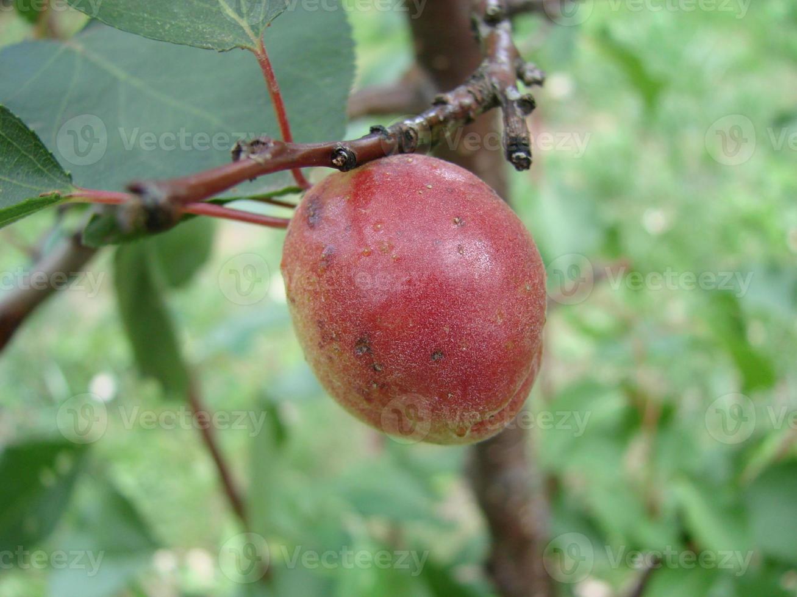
**Please identify which of the unripe apricot at 416,298 and the green leaf at 147,318 is nearest the camera.**
I'd say the unripe apricot.

**How wide does the unripe apricot at 416,298 measure? Round it.**
Around 4cm, I'd say.

